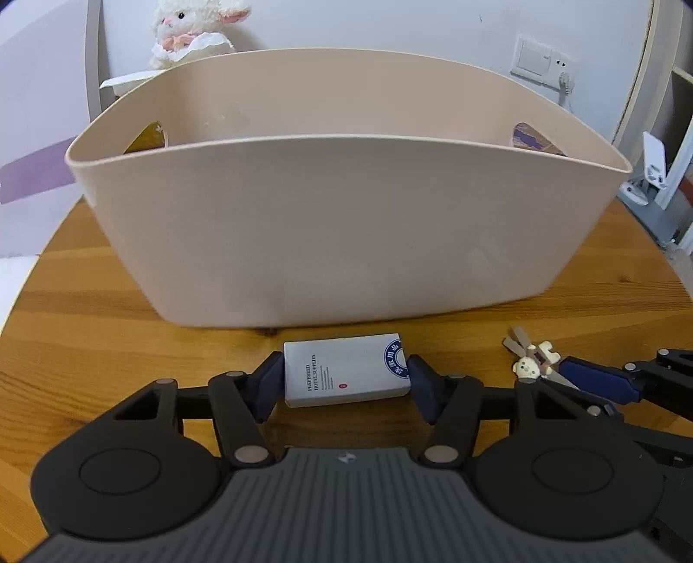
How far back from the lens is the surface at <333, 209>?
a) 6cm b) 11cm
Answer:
b
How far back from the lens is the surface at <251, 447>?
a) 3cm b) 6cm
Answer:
b
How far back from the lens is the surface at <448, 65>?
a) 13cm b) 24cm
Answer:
b
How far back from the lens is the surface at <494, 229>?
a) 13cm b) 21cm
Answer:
a
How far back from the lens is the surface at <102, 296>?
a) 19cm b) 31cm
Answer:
a
